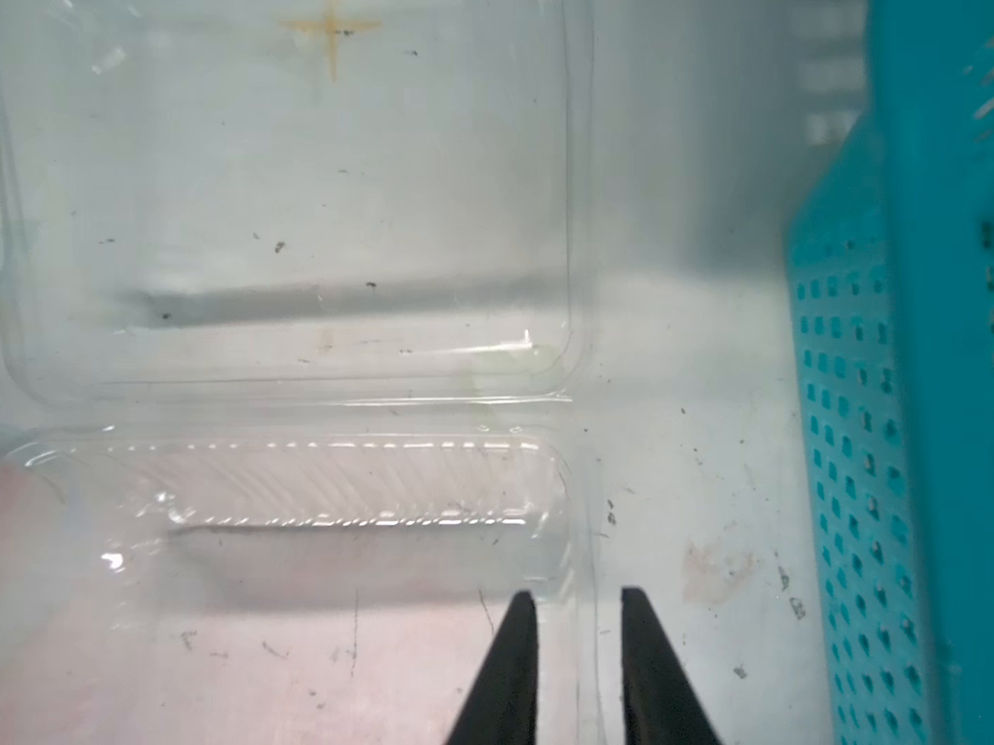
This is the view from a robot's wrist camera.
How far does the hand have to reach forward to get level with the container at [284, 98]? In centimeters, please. approximately 12.8 centimeters
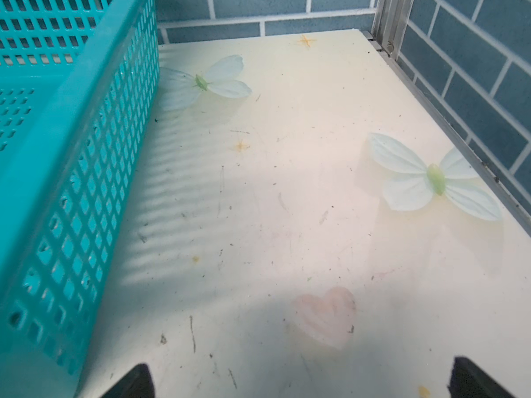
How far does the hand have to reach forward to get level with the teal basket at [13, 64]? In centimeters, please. approximately 25.7 centimeters
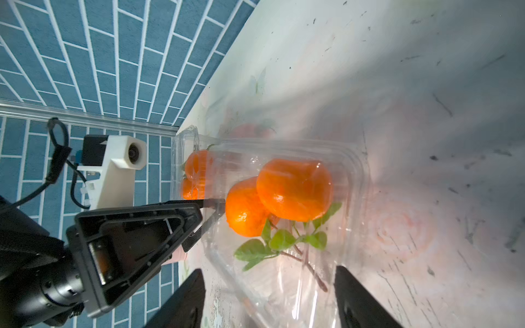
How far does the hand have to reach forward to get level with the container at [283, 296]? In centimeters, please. approximately 6.8 centimeters
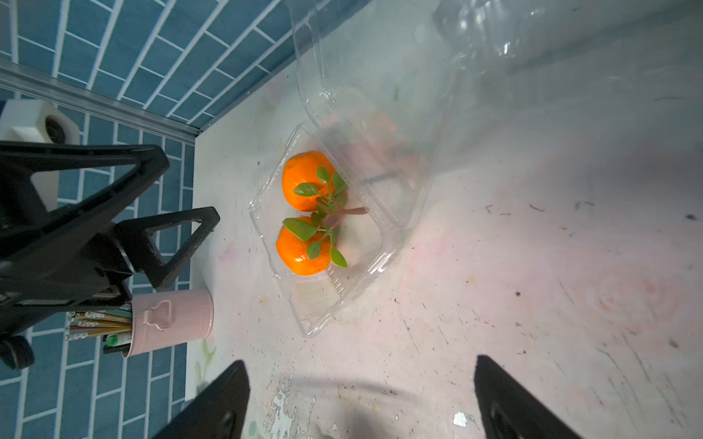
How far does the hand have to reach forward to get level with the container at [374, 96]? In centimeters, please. approximately 25.1 centimeters
